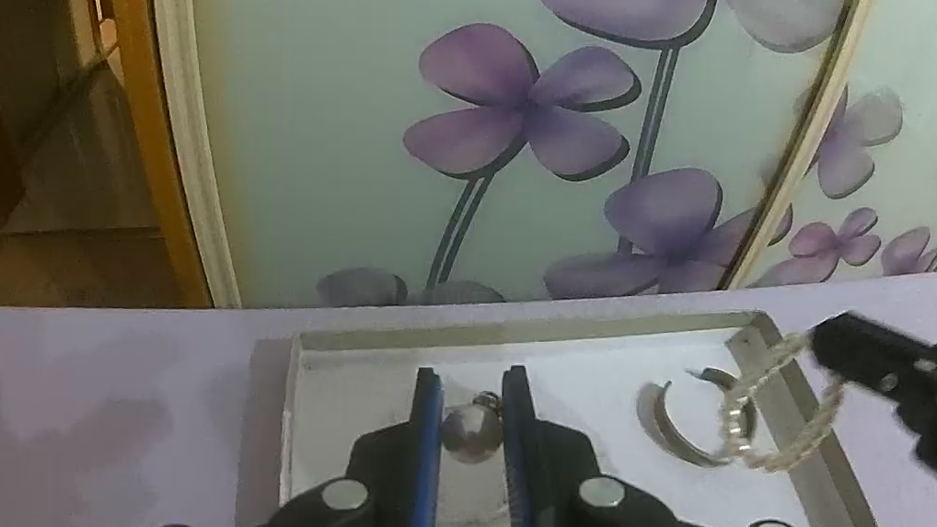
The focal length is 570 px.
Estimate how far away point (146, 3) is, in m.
0.45
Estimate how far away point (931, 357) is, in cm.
13.9
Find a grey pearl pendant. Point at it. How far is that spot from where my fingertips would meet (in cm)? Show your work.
Where the fingertips would meet: pixel (471, 395), depth ≈ 13.1 cm
Grey pearl pendant: pixel (471, 434), depth ≈ 12.3 cm
Ahead = object depth - fingertip depth = 12.3 - 13.1 = -0.8 cm
Right of the fingertips ≈ 0.0 cm
Down from the fingertips ≈ 0.7 cm
Distance = √(ahead² + right² + down²) = √((-0.8)² + 0.0² + 0.7²) = 1.1 cm
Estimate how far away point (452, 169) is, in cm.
68.7
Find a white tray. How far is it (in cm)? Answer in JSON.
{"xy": [594, 372], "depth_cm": 32.1}
